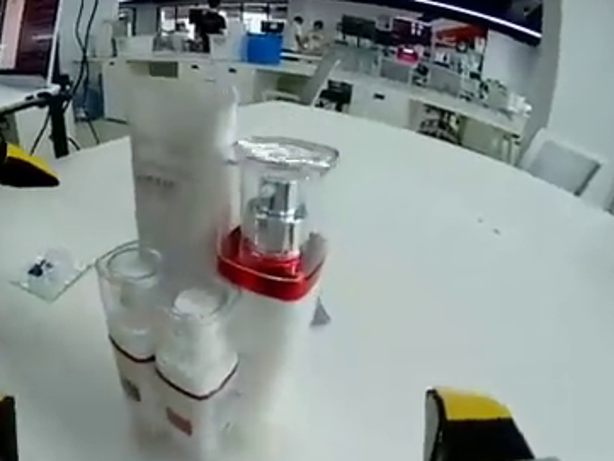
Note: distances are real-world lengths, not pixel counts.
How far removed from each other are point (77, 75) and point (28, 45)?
3.72 m

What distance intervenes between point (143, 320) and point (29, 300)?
207 millimetres

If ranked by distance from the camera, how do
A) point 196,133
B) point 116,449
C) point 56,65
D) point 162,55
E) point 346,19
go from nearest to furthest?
point 196,133, point 116,449, point 56,65, point 162,55, point 346,19

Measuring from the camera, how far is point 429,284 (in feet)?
1.18

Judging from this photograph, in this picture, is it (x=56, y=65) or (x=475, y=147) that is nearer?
(x=56, y=65)

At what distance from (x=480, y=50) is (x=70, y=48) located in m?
5.47

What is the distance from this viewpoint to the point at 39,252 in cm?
29.3

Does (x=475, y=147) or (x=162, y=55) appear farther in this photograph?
(x=475, y=147)

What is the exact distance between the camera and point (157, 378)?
0.13 metres

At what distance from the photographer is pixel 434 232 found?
0.47 metres

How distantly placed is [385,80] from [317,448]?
132.19 inches

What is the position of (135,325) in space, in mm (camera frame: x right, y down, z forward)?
(-66, 38, 125)

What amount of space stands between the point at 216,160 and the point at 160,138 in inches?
1.14

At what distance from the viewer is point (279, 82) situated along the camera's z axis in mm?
2751

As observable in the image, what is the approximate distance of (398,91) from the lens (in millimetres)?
2330

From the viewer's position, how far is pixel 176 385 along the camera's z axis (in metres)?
0.13

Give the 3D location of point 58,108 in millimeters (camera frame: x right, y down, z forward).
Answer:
(-524, -279, 612)

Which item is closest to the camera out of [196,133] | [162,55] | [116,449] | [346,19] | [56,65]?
[196,133]

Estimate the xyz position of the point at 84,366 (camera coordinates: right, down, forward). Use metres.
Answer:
(-0.149, 0.096, 0.200)

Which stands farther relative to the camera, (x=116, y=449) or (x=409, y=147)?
(x=409, y=147)

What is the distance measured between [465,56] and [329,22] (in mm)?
2124

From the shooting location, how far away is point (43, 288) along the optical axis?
253 mm

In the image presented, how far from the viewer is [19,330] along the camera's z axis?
206mm
